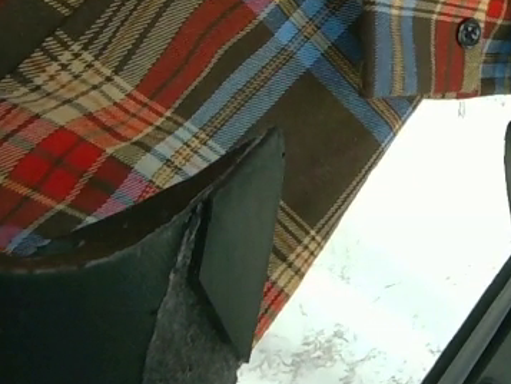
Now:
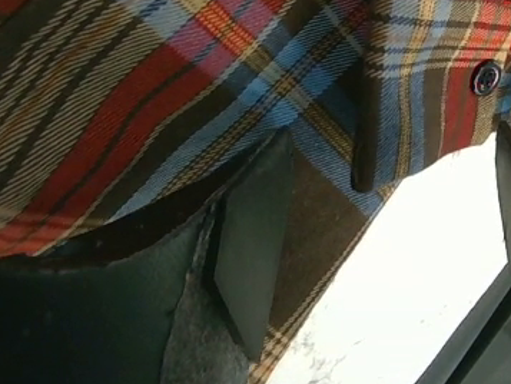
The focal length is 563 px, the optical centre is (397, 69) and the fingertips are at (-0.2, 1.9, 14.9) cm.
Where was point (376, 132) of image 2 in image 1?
[373, 52]
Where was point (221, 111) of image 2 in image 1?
[264, 43]
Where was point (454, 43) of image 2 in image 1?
out of view
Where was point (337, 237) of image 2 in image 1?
[356, 156]
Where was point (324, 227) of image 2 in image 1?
[345, 146]
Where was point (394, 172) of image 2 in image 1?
[391, 86]
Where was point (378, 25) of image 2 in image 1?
out of view
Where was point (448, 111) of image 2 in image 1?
[438, 55]
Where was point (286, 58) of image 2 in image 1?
[309, 8]
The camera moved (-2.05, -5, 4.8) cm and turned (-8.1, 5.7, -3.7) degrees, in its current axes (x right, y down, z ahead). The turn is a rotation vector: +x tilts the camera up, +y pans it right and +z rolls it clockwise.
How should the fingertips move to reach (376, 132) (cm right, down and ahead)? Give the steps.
Same point in image 1: (373, 52)
Lens distortion: small
Corrected for the turn = (373, 52) rotated by (8.1, -5.7, 3.7) degrees = (319, -32)
Parallax in y = -32 - 132 = -164 px
Pixels from centre = -32 - 69 = -101 px
Depth = (focal length · move down - pixels from centre · move ahead) / parallax = (563 · (-5) - (-101) · 4.8) / (-164) = (-2815 - (-484.8)) / (-164) = -2330.2 / (-164) = 14.2 cm
Right of the camera = (x - centre x) · depth / focal length = (376 - 397) · 14.2 / 563 = -0.5 cm
Down from the camera = (y - centre y) · depth / focal length = (132 - 69) · 14.2 / 563 = 1.6 cm
From the fingertips = (right, down, depth) - fingertips = (-0.5, 1.6, 14.2) - (-0.2, 1.9, 14.9) = (-0.3, -0.3, -0.7) cm
Would the fingertips close on that exact spot? yes
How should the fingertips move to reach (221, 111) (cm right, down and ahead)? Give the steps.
Same point in image 1: (264, 43)
Lens distortion: small
Corrected for the turn = (264, 43) rotated by (8.1, -5.7, 3.7) degrees = (205, -51)
Parallax in y = -51 - 111 = -162 px
Pixels from centre = -51 - 69 = -120 px
Depth = (focal length · move down - pixels from centre · move ahead) / parallax = (563 · (-5) - (-120) · 4.8) / (-162) = (-2815 - (-576)) / (-162) = -2239 / (-162) = 13.8 cm
Right of the camera = (x - centre x) · depth / focal length = (221 - 397) · 13.8 / 563 = -4.3 cm
Down from the camera = (y - centre y) · depth / focal length = (111 - 69) · 13.8 / 563 = 1.0 cm
From the fingertips = (right, down, depth) - fingertips = (-4.3, 1.0, 13.8) - (-0.2, 1.9, 14.9) = (-4.1, -0.9, -1.1) cm
Would the fingertips close on that exact spot? maybe
